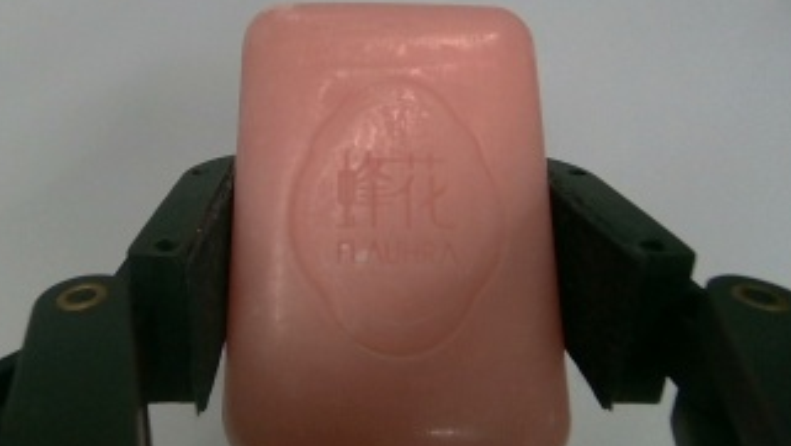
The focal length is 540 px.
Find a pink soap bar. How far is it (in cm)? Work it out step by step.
Pixel: (395, 351)
Edge pixels: (235, 232), (548, 232)
Size in the image = 548 − 235 = 313 px
Physical size ≈ 4.8 cm
Depth = focal length × physical size ÷ size in the image = 540 × 4.8 ÷ 313 = 8.3 cm
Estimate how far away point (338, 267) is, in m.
0.079
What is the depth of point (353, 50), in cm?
8.6
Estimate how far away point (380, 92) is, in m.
0.084
